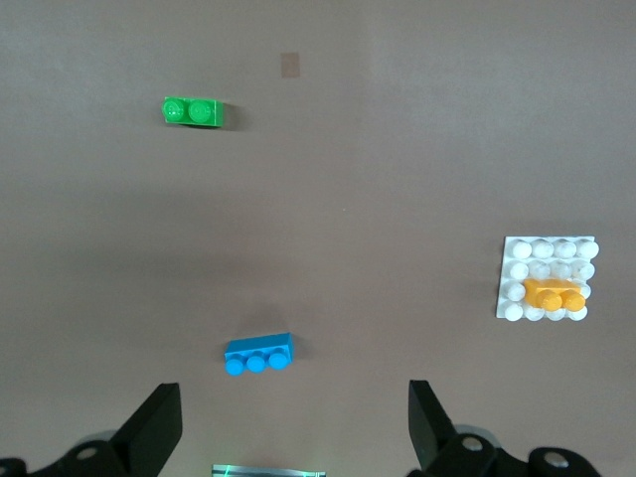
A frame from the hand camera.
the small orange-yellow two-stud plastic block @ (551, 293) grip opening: 45mm.
